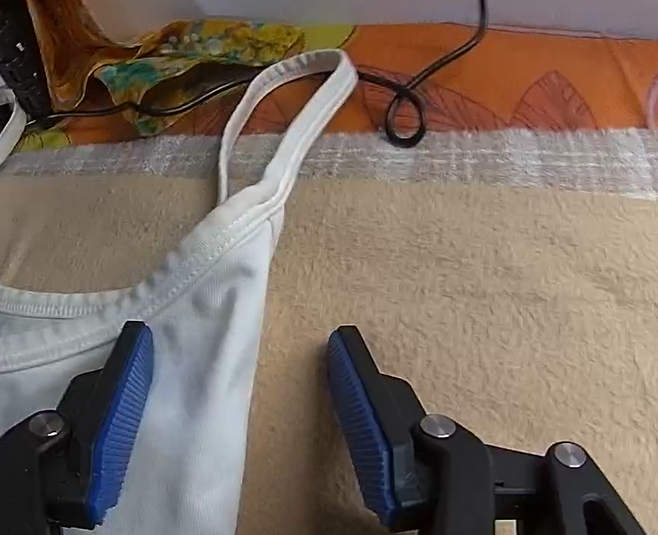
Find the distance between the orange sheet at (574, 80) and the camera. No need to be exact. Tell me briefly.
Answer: Around 176 millimeters.
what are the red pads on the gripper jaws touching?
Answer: the pads are blue, not red
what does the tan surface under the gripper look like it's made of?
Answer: it looks like a soft, fuzzy fabric, like a blanket or towel.
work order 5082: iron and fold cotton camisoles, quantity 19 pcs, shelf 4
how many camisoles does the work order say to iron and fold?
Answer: 19 pcs
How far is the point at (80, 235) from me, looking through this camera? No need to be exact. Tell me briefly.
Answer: That's 170 millimeters.
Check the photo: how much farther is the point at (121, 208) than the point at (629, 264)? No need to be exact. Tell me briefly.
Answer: I'd say 55 millimeters.
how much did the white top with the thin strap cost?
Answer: can't tell from the photo
